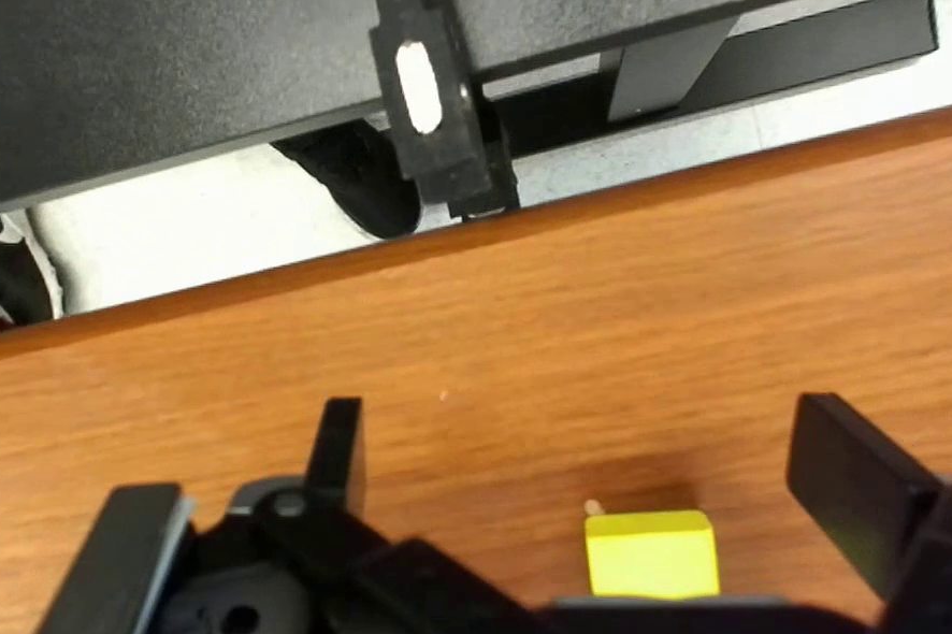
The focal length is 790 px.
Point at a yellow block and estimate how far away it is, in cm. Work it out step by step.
Position in the image: (650, 547)
Edges: (588, 559), (716, 553)
Span in pixels = sqrt((716 - 588)^2 + (559 - 553)^2) = 128 px
Actual span ≈ 2.9 cm
Distance from the camera = focal length * actual span / span in pixels = 790 * 2.9 / 128 = 17.9 cm
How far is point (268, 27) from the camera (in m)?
0.213
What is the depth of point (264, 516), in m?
0.109
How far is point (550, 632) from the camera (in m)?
0.079
